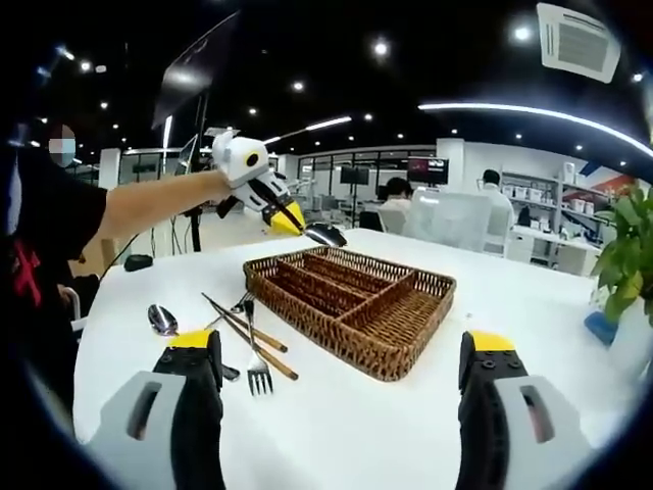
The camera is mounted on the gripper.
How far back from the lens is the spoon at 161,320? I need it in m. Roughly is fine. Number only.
0.22

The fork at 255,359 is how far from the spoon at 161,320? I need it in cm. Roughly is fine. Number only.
16

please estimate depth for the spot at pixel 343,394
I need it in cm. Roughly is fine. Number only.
19

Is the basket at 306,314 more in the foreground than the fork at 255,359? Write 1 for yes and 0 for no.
0

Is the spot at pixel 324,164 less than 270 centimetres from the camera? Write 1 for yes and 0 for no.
0

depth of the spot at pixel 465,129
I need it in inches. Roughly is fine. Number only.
149

